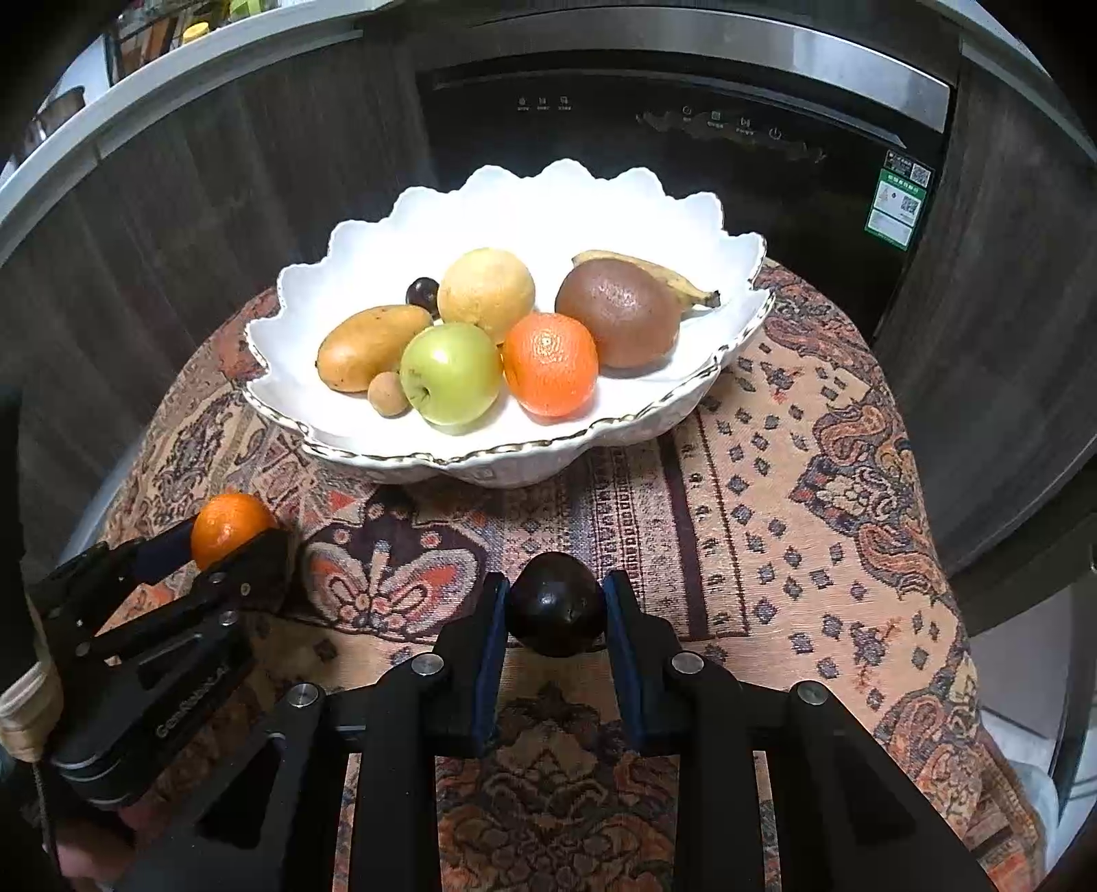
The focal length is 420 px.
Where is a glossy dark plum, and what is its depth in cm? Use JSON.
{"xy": [554, 605], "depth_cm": 10.6}
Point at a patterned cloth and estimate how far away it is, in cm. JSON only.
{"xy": [771, 525], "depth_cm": 16.7}
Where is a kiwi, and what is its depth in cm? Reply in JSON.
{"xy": [630, 311], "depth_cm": 18.2}
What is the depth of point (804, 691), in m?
0.062
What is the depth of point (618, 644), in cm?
8.8
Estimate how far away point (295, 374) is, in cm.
18.9
